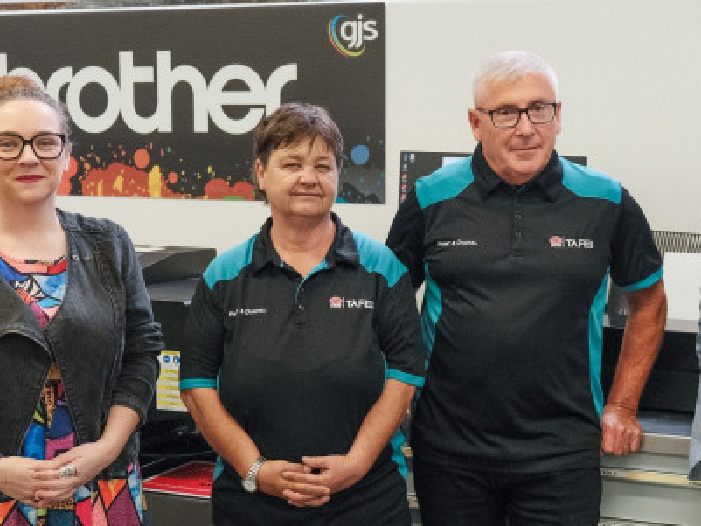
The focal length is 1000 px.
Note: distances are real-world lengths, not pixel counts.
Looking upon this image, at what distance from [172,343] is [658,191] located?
120 cm

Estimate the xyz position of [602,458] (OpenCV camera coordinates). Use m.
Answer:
(0.48, 0.37, 1.89)

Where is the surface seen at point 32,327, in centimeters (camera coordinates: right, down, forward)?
(-50, 10, 162)

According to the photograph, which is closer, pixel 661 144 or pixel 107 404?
pixel 107 404

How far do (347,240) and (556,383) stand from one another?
17.6 inches

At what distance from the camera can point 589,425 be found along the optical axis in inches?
69.9

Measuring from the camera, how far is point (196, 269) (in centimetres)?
264

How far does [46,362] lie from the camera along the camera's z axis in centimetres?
164

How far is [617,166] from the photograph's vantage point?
2431mm

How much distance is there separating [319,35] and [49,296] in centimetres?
129

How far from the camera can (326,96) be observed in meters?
2.71

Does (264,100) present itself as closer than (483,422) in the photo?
No

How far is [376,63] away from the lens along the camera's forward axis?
2650 millimetres

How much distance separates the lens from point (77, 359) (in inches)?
65.5

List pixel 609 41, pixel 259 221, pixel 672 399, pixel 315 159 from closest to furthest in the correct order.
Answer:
1. pixel 315 159
2. pixel 672 399
3. pixel 609 41
4. pixel 259 221

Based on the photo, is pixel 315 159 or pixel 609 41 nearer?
pixel 315 159

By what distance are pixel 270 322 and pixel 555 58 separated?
117cm

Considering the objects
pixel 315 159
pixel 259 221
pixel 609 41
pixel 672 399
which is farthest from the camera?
pixel 259 221

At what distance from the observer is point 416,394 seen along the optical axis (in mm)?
1844

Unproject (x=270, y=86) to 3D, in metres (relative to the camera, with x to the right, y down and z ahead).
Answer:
(-0.22, -0.48, 2.76)

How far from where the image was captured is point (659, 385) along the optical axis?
2.05m

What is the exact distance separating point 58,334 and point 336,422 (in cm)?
47

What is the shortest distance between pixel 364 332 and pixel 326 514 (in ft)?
1.02
